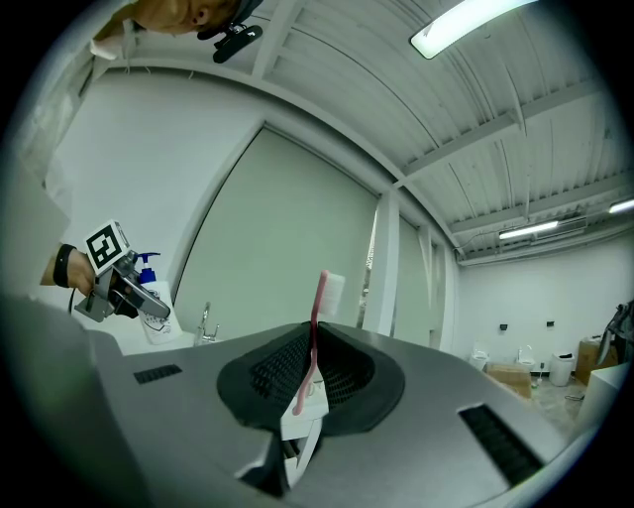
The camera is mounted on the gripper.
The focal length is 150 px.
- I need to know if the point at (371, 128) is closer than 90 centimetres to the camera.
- No.
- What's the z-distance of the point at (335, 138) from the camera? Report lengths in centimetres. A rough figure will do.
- Approx. 133 centimetres.
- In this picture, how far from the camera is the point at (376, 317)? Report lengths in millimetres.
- Approx. 1283 millimetres.
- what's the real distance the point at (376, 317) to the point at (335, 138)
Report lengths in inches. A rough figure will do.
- Approx. 72 inches.
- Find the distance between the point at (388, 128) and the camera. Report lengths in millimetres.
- Approx. 1225 millimetres.
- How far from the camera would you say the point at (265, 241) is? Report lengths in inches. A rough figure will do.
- Approx. 41 inches.
